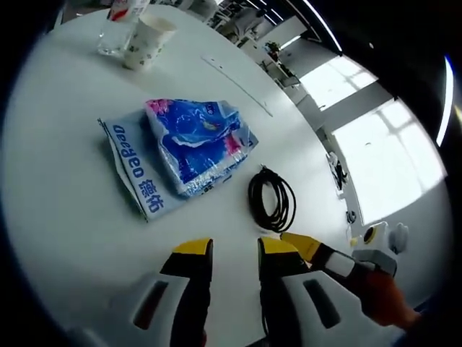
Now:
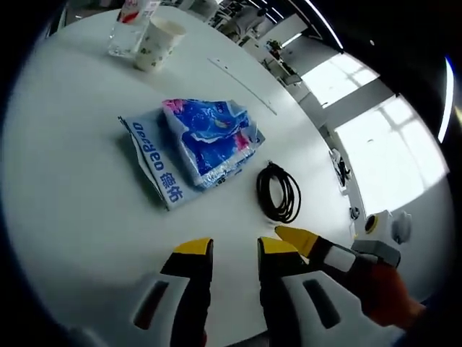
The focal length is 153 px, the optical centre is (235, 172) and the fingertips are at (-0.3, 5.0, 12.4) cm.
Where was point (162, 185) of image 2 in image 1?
[141, 193]
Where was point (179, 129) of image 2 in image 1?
[160, 132]
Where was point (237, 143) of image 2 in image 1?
[228, 147]
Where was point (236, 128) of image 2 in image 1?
[226, 130]
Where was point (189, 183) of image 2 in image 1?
[172, 191]
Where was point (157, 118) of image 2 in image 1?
[139, 120]
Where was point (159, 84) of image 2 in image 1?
[147, 83]
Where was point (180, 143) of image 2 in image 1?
[159, 148]
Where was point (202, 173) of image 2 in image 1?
[186, 180]
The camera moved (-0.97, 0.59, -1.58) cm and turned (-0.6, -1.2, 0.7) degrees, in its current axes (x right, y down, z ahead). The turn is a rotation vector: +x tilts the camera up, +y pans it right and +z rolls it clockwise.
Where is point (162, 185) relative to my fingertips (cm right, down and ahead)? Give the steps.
In image 1: (141, 193)
Lens distortion: too large to triangulate
Depth by eye ≈ 12.5 cm
Right of the camera ≈ -6.6 cm
Down from the camera ≈ 1.2 cm
From the fingertips = (right, down, depth) - fingertips = (-6.6, 1.2, 12.5) - (-0.3, 5.0, 12.4) = (-6.3, -3.8, 0.1) cm
Between the fingers? no
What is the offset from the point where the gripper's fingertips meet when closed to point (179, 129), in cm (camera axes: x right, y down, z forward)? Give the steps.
In image 1: (160, 132)
Lens distortion: too large to triangulate
Depth by eye ≈ 14.1 cm
Right of the camera ≈ -5.6 cm
Down from the camera ≈ -4.3 cm
From the fingertips = (right, down, depth) - fingertips = (-5.6, -4.3, 14.1) - (-0.3, 5.0, 12.4) = (-5.3, -9.3, 1.7) cm
Between the fingers? no
